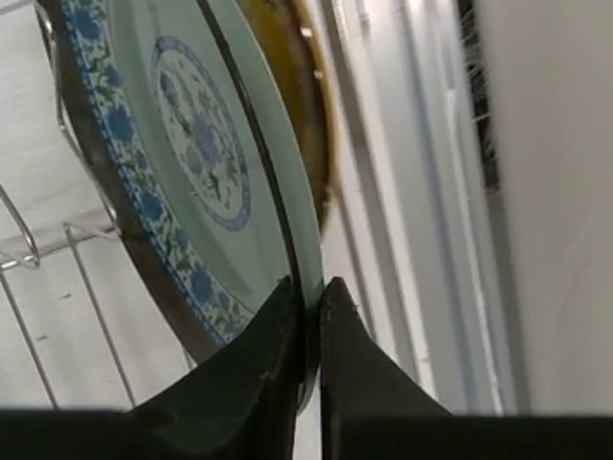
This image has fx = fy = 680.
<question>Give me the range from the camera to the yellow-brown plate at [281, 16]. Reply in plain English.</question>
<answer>Somewhere near 190 millimetres.</answer>
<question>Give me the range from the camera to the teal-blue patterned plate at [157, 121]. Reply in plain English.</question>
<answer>Somewhere near 185 millimetres.</answer>
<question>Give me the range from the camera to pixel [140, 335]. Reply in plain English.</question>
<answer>Somewhere near 335 millimetres.</answer>
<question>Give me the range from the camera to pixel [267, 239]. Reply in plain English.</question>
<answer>Somewhere near 164 millimetres.</answer>
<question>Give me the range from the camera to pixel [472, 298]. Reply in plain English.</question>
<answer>Somewhere near 436 millimetres.</answer>
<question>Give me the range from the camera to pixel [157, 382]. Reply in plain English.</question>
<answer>Somewhere near 345 millimetres.</answer>
